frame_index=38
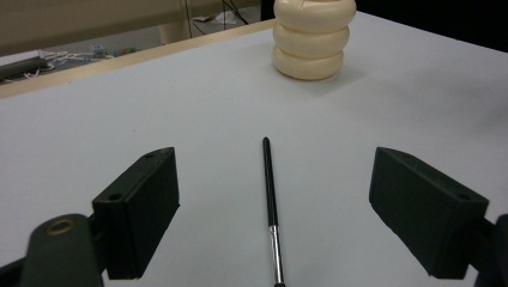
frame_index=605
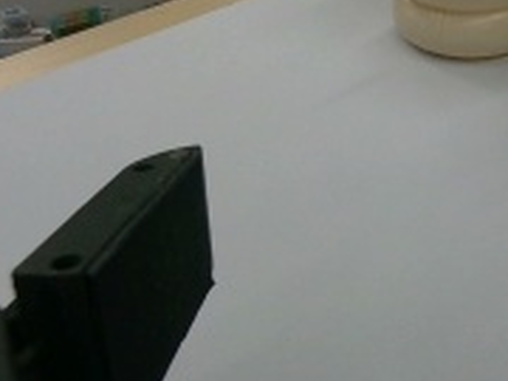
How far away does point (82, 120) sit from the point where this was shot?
about 385 millimetres
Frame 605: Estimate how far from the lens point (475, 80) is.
about 347 millimetres
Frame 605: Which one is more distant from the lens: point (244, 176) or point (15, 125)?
point (15, 125)
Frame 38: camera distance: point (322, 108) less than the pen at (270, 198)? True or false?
false
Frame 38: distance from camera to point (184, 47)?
about 494 millimetres
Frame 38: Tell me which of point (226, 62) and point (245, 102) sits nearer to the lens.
point (245, 102)
